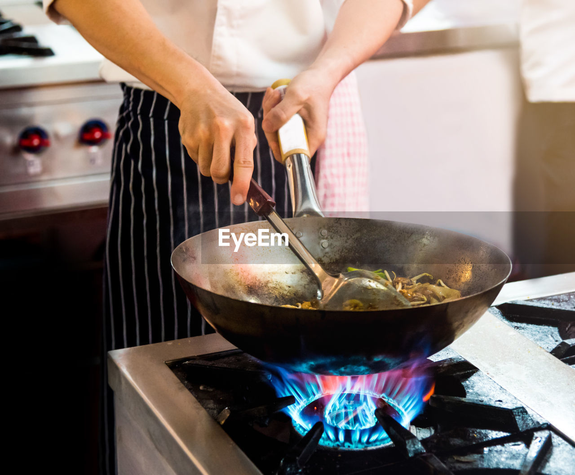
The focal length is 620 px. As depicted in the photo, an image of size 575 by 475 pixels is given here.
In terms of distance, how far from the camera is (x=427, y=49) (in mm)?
2189

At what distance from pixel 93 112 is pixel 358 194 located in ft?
2.73

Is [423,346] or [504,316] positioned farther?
[504,316]

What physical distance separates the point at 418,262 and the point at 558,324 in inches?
9.1

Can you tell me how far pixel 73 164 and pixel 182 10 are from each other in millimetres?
723

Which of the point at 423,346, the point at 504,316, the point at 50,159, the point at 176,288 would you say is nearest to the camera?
the point at 423,346

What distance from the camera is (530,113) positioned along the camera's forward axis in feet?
7.80

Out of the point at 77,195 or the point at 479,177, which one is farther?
the point at 479,177

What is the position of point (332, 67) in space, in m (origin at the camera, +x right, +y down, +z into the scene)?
(0.08, -0.30, 1.08)

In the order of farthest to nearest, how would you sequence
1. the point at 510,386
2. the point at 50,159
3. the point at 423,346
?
the point at 50,159 > the point at 510,386 > the point at 423,346

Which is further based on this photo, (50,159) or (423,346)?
(50,159)

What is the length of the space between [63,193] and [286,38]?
2.78 ft

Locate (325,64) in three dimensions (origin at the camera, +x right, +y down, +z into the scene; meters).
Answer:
(0.07, -0.30, 1.08)

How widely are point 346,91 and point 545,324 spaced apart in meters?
0.73

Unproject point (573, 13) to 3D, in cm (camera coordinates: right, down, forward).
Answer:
(96, -75, 206)

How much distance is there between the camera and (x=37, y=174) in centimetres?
172

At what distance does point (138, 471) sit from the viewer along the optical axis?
0.82 metres

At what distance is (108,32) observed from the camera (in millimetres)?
1034

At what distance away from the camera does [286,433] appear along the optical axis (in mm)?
663

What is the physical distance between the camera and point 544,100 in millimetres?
2150

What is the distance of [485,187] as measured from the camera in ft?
7.92

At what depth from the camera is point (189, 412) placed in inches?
27.6

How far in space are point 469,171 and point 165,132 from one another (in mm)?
1482
